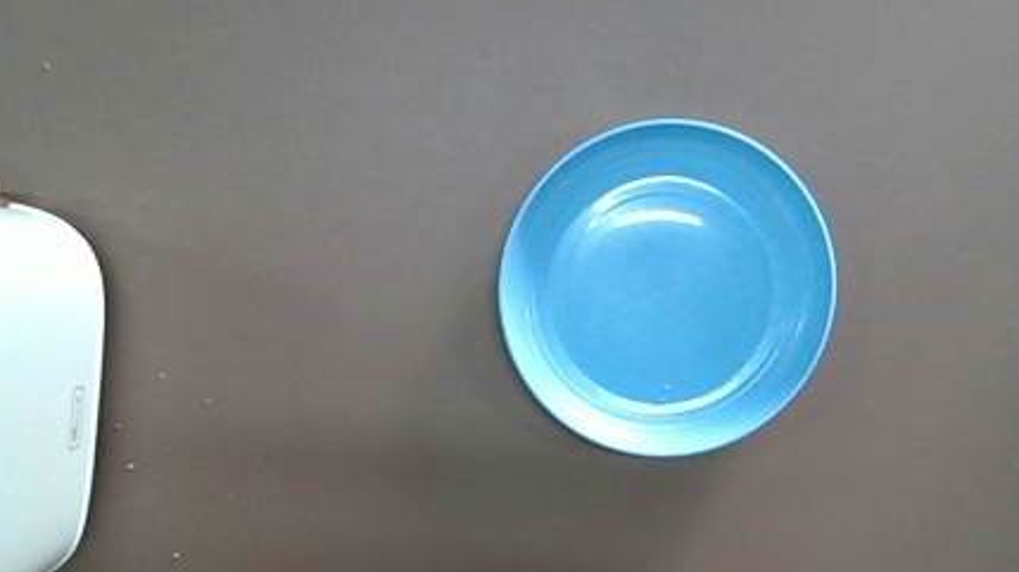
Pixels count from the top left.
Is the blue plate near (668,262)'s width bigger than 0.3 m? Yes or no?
No.
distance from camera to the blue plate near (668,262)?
~55.5 cm.
